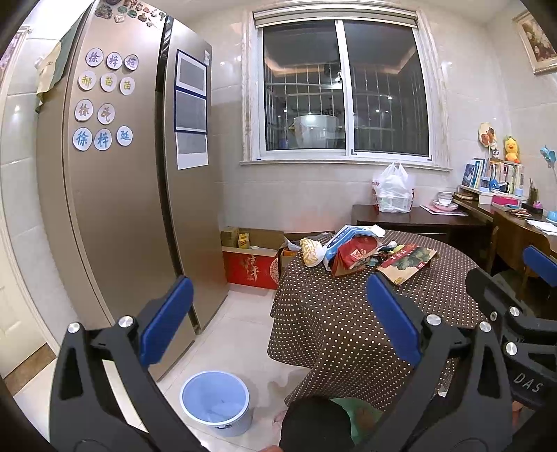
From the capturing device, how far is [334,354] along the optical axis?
0.324m

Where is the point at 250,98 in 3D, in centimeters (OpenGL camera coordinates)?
(-22.3, 88.8, -144.4)

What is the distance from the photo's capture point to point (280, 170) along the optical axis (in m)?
1.536

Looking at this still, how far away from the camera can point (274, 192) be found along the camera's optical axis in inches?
62.81

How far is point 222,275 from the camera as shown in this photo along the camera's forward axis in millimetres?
1407

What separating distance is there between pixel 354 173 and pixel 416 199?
508 mm

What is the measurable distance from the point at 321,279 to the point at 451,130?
1530 millimetres

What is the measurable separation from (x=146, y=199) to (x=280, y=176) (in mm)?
997

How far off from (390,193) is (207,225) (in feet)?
3.641

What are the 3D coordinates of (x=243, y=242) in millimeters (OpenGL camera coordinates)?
(-266, -185, -1548)

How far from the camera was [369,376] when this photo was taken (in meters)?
0.304

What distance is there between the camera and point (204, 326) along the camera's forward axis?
112.0cm

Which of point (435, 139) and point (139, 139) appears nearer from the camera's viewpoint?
point (139, 139)

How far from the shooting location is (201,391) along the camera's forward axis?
0.580 metres

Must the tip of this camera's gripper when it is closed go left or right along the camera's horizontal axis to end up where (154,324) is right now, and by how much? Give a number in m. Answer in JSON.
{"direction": "left", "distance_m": 0.050}

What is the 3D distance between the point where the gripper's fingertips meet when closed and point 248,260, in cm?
144.7

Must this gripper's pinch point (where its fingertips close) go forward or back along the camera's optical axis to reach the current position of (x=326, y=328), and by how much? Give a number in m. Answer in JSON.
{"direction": "forward", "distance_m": 0.207}

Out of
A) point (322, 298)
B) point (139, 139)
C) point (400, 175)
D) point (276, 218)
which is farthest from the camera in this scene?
point (276, 218)

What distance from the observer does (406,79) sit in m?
1.198

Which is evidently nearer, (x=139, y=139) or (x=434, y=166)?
(x=139, y=139)

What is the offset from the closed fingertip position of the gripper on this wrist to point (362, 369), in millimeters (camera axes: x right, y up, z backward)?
(155, -251, -176)

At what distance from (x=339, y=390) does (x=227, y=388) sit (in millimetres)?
500

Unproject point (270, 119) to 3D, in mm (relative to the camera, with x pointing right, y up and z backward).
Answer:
(-75, 771, -1595)

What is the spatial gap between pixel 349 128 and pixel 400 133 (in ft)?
1.321

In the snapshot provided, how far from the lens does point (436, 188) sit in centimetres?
126.1

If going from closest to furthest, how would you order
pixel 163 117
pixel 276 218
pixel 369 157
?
pixel 163 117
pixel 369 157
pixel 276 218

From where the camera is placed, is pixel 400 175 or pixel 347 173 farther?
pixel 347 173
